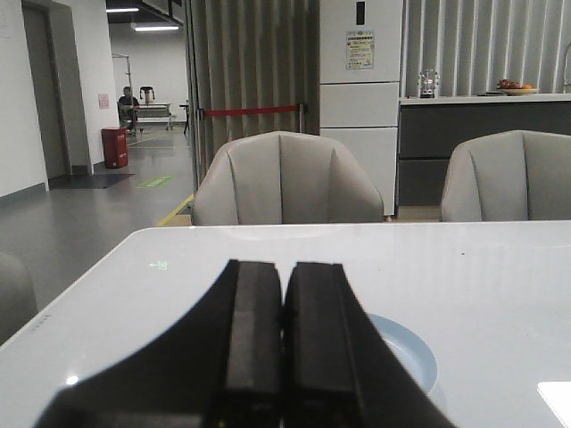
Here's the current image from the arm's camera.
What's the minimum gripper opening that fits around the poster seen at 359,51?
approximately 18 cm

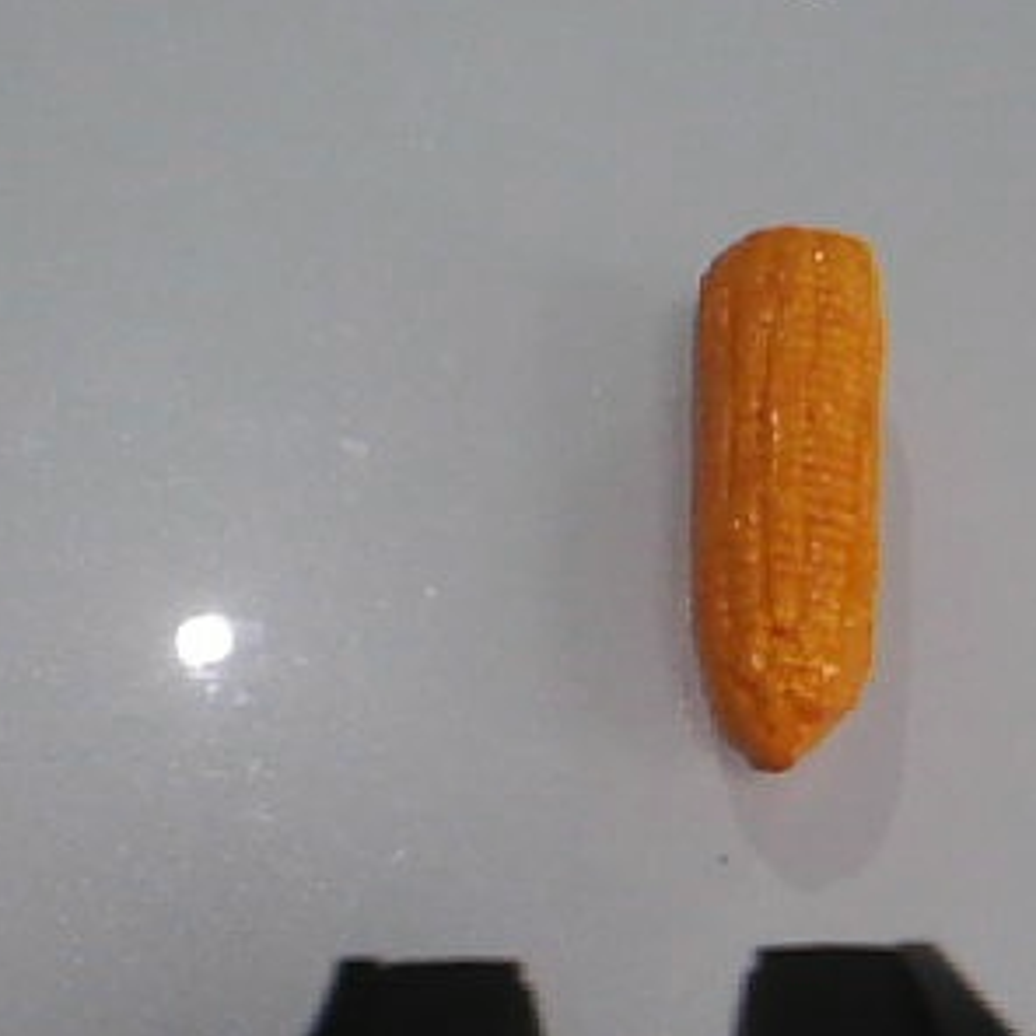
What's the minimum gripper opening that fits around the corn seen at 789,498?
approximately 4 cm

